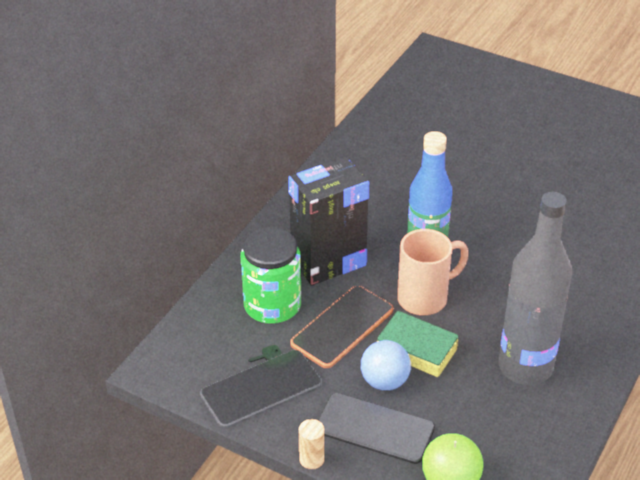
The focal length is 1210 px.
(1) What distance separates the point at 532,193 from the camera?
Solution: 1.94 m
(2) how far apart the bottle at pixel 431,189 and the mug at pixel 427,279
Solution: 0.13 m
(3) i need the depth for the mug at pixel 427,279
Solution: 1.69 m
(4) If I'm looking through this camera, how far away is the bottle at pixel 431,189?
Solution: 1.70 m
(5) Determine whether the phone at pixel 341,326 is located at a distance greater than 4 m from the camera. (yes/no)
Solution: no
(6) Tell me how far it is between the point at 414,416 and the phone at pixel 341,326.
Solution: 0.19 m
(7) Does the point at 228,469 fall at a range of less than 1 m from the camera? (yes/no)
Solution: no
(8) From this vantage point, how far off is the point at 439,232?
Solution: 1.75 m
